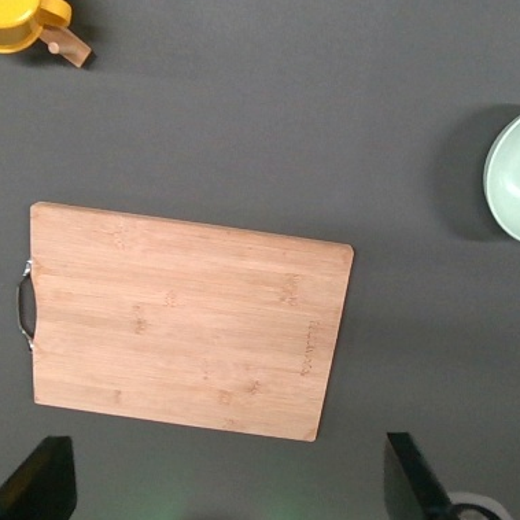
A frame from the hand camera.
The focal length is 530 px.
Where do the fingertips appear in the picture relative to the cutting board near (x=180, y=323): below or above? Below.
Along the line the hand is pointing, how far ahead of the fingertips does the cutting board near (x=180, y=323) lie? 16.1 inches.
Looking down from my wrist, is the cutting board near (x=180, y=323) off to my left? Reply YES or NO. YES.
